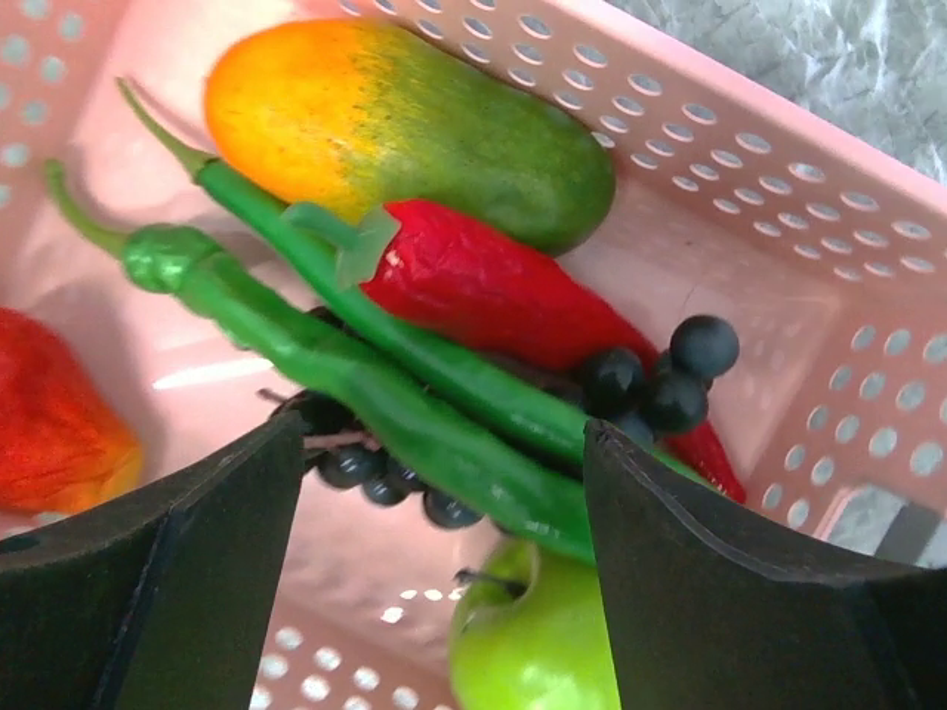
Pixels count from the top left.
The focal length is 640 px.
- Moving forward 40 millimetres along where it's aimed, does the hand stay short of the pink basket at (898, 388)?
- No
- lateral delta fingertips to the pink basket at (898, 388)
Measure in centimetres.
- 12.8 centimetres to the right
